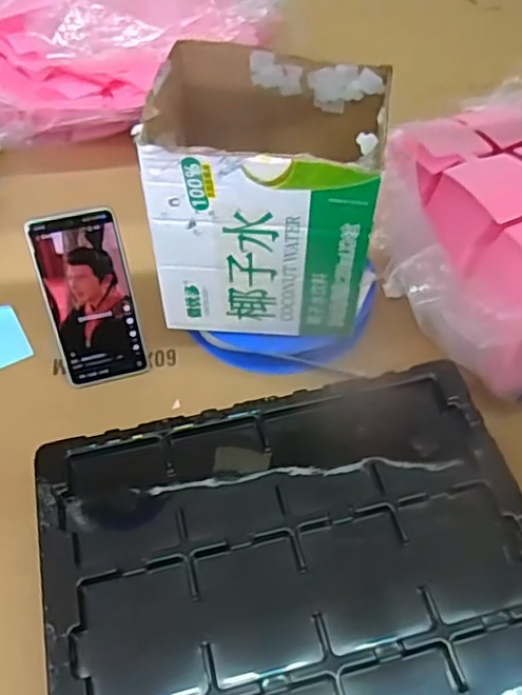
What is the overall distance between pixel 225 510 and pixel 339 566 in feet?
0.327

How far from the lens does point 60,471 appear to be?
527 mm

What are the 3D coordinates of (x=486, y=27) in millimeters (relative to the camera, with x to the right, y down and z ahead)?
(394, -559, 1143)

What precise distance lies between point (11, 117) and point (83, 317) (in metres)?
0.340

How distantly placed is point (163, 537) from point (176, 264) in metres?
0.228

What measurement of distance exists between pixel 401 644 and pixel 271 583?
102 mm

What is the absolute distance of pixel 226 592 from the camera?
0.481 metres

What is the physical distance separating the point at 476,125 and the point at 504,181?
125 mm

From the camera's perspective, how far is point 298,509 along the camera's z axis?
0.520 metres

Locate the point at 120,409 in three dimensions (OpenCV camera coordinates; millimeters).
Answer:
(-134, 59, 625)

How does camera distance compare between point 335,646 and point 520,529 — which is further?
point 520,529

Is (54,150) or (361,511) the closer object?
(361,511)

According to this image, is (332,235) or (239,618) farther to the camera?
(332,235)

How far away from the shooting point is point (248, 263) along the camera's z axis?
0.565 m

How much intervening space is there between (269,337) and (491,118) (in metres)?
0.341

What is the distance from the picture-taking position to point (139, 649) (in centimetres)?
46.0

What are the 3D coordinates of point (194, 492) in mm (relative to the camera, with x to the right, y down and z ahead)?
(-54, 118, 529)

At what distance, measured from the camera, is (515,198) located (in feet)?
1.947

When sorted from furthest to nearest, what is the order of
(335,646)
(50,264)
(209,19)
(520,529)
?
1. (209,19)
2. (50,264)
3. (520,529)
4. (335,646)

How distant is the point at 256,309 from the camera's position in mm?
613

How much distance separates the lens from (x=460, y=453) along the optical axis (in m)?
0.539

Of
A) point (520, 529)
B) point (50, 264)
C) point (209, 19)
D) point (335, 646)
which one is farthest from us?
point (209, 19)

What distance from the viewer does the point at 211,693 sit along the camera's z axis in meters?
0.430
